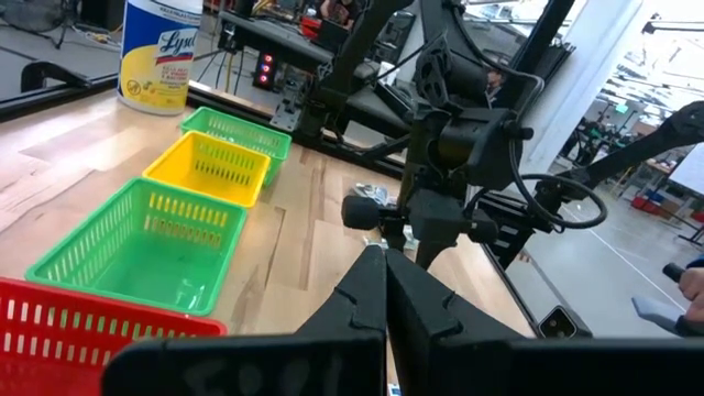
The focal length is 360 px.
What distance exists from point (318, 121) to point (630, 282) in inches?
142.63

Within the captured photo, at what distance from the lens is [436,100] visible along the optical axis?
15.98 inches

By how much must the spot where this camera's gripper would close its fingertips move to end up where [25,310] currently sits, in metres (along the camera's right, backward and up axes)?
(-0.230, -0.125, -0.053)

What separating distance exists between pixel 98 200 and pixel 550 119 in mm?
4132

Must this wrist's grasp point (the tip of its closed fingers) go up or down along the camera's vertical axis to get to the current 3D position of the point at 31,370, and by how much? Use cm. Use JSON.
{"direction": "down", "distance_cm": 10.0}

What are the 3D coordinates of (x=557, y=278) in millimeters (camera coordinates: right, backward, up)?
(1560, -2732, -596)

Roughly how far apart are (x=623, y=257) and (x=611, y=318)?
1.553 meters

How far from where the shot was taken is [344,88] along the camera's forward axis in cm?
67.5

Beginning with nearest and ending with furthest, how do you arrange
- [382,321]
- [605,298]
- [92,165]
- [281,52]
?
[382,321], [92,165], [281,52], [605,298]

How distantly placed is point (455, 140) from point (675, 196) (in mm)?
5225

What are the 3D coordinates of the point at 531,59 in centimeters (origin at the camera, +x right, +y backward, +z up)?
(37.6, -75.1, 30.2)

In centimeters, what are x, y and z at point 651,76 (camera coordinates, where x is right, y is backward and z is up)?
(320.3, -380.2, 135.6)

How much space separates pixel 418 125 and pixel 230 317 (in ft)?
0.960

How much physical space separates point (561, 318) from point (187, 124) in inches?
24.49

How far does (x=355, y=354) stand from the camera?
36 mm

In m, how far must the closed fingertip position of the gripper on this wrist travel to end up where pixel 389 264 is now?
0.018

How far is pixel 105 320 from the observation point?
243 millimetres

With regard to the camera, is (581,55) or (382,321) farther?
(581,55)

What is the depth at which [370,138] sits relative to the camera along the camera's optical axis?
1.053 metres

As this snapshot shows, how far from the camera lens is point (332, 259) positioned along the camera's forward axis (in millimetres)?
502

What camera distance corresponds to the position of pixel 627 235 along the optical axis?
4.328 metres

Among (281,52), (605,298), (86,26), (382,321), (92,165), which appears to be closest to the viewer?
(382,321)

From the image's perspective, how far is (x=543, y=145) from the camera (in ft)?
12.401

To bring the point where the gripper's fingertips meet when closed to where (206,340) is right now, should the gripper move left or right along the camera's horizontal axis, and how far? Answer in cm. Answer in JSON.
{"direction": "left", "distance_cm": 2.5}

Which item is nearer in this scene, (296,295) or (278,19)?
(296,295)

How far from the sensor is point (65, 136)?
50.2 cm

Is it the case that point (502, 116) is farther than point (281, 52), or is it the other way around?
point (281, 52)
